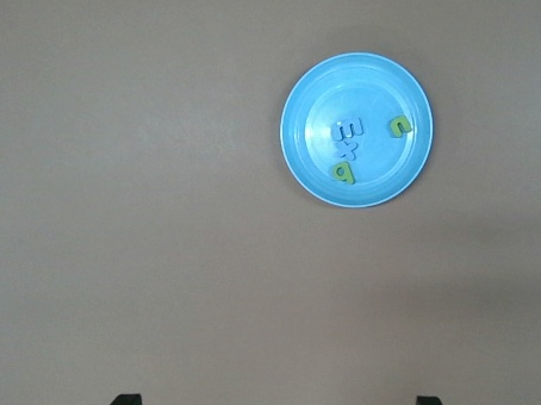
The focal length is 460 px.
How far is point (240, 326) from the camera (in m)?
0.693
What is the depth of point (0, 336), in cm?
73.1
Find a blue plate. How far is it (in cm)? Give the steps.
Location: (358, 120)
Edges: (356, 53), (356, 206)
Size in the image = 206 − 53 = 153 px
Physical size ≈ 19.9 cm
Depth = focal length × physical size / size in the image = 460 × 19.9 / 153 = 59.8 cm
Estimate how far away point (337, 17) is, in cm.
61.0
